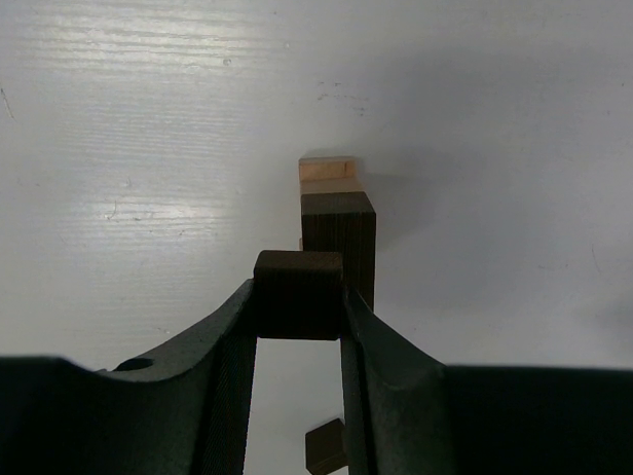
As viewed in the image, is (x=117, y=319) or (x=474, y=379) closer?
(x=474, y=379)

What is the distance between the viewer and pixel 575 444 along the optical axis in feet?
0.11

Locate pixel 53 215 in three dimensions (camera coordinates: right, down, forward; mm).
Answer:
(-152, -13, 230)

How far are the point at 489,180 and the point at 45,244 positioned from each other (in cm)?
26.4

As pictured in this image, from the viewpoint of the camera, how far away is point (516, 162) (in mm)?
228

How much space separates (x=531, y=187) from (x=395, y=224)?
0.08 metres

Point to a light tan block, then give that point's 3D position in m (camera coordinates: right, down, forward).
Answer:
(328, 169), at (0.006, -0.036, 0.212)

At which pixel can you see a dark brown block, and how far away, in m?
(338, 232), 0.162 m

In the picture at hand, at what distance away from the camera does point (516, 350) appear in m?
0.28

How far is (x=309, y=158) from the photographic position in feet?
0.73

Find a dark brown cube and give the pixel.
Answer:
[298, 295]

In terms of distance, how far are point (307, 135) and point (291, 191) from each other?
0.03 meters

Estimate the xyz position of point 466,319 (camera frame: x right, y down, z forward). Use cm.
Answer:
(10.0, 5.5, 26.7)

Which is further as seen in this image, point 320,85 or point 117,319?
point 117,319

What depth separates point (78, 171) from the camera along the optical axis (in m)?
0.22

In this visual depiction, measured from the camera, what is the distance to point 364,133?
0.718 feet

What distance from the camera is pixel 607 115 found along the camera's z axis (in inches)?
8.65

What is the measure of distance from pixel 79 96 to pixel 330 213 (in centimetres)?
15.1

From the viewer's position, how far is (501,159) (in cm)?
22.7
